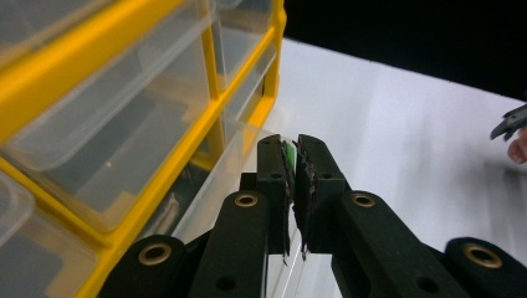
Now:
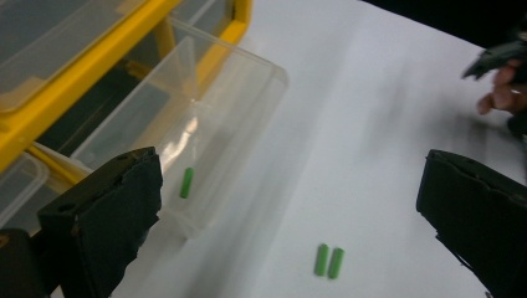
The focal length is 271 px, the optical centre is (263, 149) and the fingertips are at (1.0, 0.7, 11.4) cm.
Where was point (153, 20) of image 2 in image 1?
[210, 123]
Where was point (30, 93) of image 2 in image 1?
[125, 210]
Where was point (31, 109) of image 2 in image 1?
[126, 224]
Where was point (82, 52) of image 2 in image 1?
[161, 165]
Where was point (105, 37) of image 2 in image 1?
[176, 148]
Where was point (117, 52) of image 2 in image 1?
[185, 159]
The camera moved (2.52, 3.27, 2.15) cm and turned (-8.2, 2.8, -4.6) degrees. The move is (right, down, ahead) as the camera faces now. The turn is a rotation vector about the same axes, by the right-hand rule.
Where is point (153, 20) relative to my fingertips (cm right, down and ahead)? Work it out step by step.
In image 1: (210, 123)
Lens distortion: small
Without the rotation = (210, 123) rotated by (8.2, -2.8, 4.6) degrees = (198, 78)
Parallax in y = 78 - 20 = 58 px
Pixels from centre = 78 - 149 = -71 px
Depth = (focal length · move down - pixels from centre · move ahead) / parallax = (271 · 3.27 - (-71) · 2.15) / 58 = (886.17 - (-152.65)) / 58 = 1038.82 / 58 = 17.9 cm
Right of the camera ≈ -7.4 cm
Down from the camera ≈ -8.6 cm
From the fingertips = (right, down, depth) - fingertips = (-7.4, -8.6, 17.9) - (1.0, 0.7, 11.4) = (-8.4, -9.3, 6.5) cm
Would the fingertips close on that exact spot? no
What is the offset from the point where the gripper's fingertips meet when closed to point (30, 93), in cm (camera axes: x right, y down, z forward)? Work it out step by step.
In image 1: (125, 210)
Lens distortion: small
Without the rotation = (125, 210) rotated by (8.2, -2.8, 4.6) degrees = (108, 160)
Parallax in x = 108 - 30 = 78 px
Pixels from centre = 108 - 263 = -155 px
Depth = (focal length · move right - pixels from centre · move ahead) / parallax = (271 · 2.52 - (-155) · 2.15) / 78 = (682.92 - (-333.25)) / 78 = 1016.17 / 78 = 13.0 cm
Right of the camera = (x - centre x) · depth / focal length = (30 - 263) · 13.0 / 271 = -11.2 cm
Down from the camera = (y - centre y) · depth / focal length = (93 - 149) · 13.0 / 271 = -2.7 cm
From the fingertips = (right, down, depth) - fingertips = (-11.2, -2.7, 13.0) - (1.0, 0.7, 11.4) = (-12.2, -3.4, 1.6) cm
Would the fingertips close on that exact spot? no
